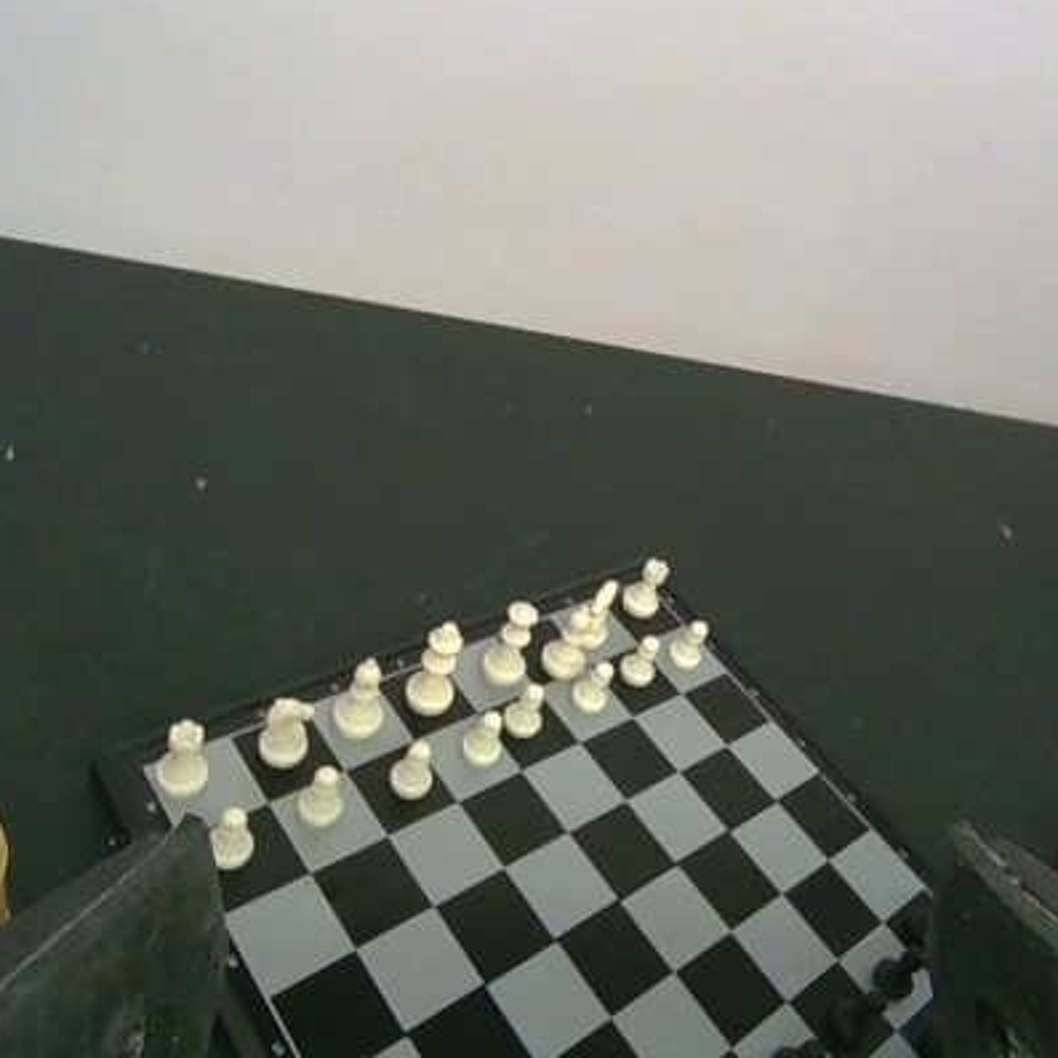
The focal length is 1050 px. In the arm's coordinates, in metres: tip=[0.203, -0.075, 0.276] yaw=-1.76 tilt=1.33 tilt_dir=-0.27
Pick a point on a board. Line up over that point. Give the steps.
Board: pixel (526, 963)
Spot straight below the gripper: below the picture
Error right in the picture ≈ 0.062 m
Error up in the picture ≈ 0.128 m
Picture right, in the arm's axes = (cos(yaw), sin(yaw)) = (cos(-1.76), sin(-1.76)) = (-0.188, -0.982)
Picture up, in the arm's axes = (-sin(yaw), cos(yaw)) = (0.982, -0.188)
Move = error right × picture right + error up × picture up = 0.062 × (-0.188, -0.982) + 0.128 × (0.982, -0.188) = (0.114, -0.085) m
New position = tip + move = (0.203, -0.075) + (0.114, -0.085) = (0.317, -0.160) m
Length of the move = √(0.114² + (-0.085)²) = 0.142 m
Lined up before moving (within 0.02 m)? 0.142 ≥ 0.02, so no
